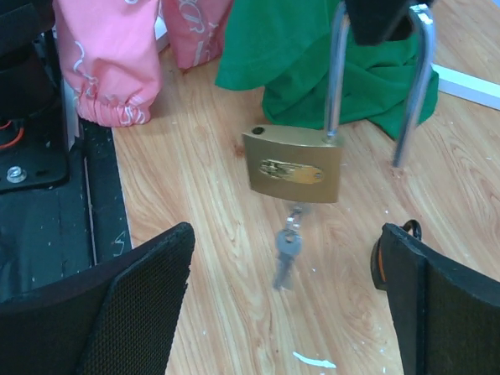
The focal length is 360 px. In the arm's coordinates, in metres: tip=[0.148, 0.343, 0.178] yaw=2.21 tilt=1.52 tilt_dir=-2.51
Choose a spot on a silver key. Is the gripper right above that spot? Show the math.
Silver key: pixel (286, 255)
Spot straight below the gripper: (249, 337)
Offset right in the image ≈ 0.025 m
Offset up in the image ≈ 0.067 m
Image right, in the arm's axes = (cos(yaw), sin(yaw)) = (cos(2.21), sin(2.21)) = (-0.597, 0.803)
Image up, in the arm's axes = (-sin(yaw), cos(yaw)) = (-0.803, -0.597)
Move = offset right × image right + offset up × image up = 0.025 × (-0.597, 0.803) + 0.067 × (-0.803, -0.597) = (-0.069, -0.020) m
New position = tip + move = (0.148, 0.343) + (-0.069, -0.020) = (0.079, 0.323) m
Distance to move = √((-0.069)² + (-0.020)²) = 0.072 m
Lined up (within 0.02 m)? 0.072 ≥ 0.02, so no
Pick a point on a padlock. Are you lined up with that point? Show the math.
Padlock: pixel (294, 154)
Spot straight below the gripper: (249, 337)
Offset right in the image ≈ 0.005 m
Offset up in the image ≈ 0.061 m
Image right, in the arm's axes = (cos(yaw), sin(yaw)) = (cos(2.21), sin(2.21)) = (-0.597, 0.803)
Image up, in the arm's axes = (-sin(yaw), cos(yaw)) = (-0.803, -0.597)
Move = offset right × image right + offset up × image up = 0.005 × (-0.597, 0.803) + 0.061 × (-0.803, -0.597) = (-0.052, -0.032) m
New position = tip + move = (0.148, 0.343) + (-0.052, -0.032) = (0.096, 0.311) m
Distance to move = √((-0.052)² + (-0.032)²) = 0.061 m
Lined up (within 0.02 m)? 0.061 ≥ 0.02, so no
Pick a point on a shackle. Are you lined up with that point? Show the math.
Shackle: pixel (419, 15)
Spot straight below the gripper: (249, 337)
Offset right in the image ≈ 0.034 m
Offset up in the image ≈ 0.052 m
Image right, in the arm's axes = (cos(yaw), sin(yaw)) = (cos(2.21), sin(2.21)) = (-0.597, 0.803)
Image up, in the arm's axes = (-sin(yaw), cos(yaw)) = (-0.803, -0.597)
Move = offset right × image right + offset up × image up = 0.034 × (-0.597, 0.803) + 0.052 × (-0.803, -0.597) = (-0.062, -0.004) m
New position = tip + move = (0.148, 0.343) + (-0.062, -0.004) = (0.086, 0.339) m
Distance to move = √((-0.062)² + (-0.004)²) = 0.062 m
Lined up (within 0.02 m)? 0.062 ≥ 0.02, so no
